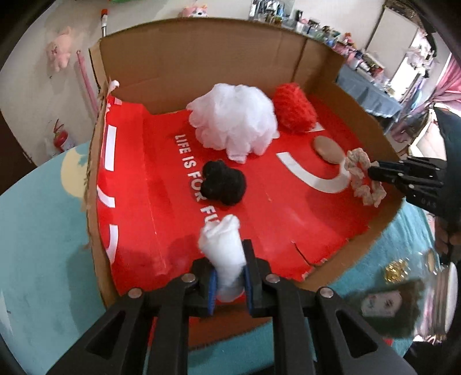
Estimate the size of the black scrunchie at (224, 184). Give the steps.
True size ~ 3.9 cm
Edge pixels: (203, 175), (245, 190)
Size in pixels = sqrt((245 - 203)**2 + (190 - 175)**2) = 45 px
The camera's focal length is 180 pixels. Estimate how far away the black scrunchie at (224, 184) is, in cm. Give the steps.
Distance from the camera = focal length * true size / size in pixels = 180 * 3.9 / 45 = 15.6 cm
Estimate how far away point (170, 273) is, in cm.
12.2
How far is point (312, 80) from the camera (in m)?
0.249
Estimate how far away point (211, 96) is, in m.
0.145
